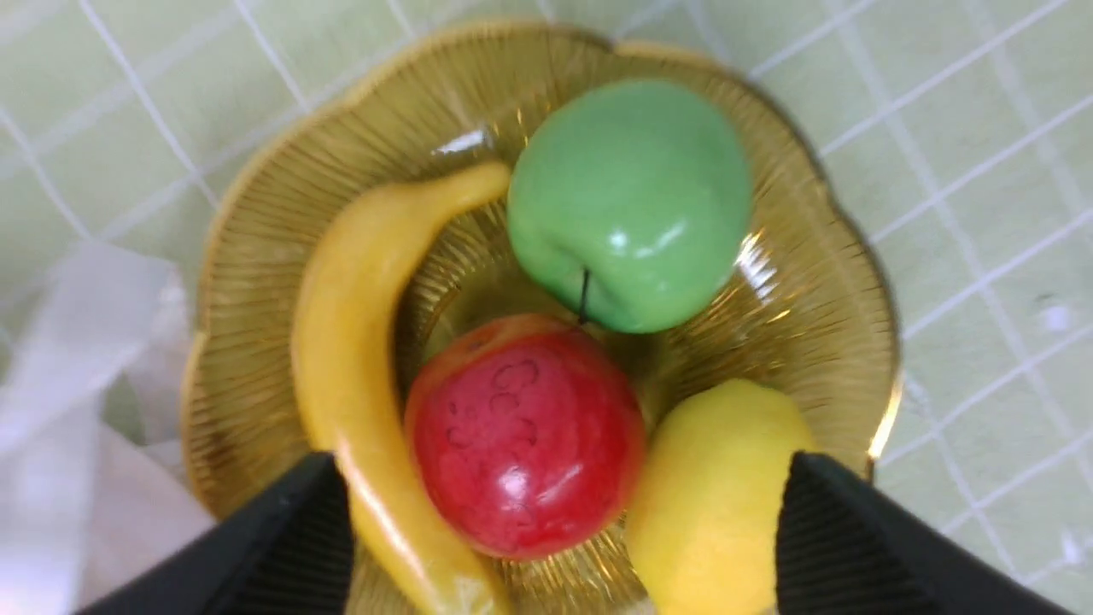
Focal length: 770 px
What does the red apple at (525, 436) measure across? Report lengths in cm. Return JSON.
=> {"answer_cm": 7.2}
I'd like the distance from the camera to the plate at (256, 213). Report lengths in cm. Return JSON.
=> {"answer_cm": 25.8}
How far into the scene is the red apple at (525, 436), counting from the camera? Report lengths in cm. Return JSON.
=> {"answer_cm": 22.0}
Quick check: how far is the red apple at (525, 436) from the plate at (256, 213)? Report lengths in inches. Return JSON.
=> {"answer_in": 4.7}
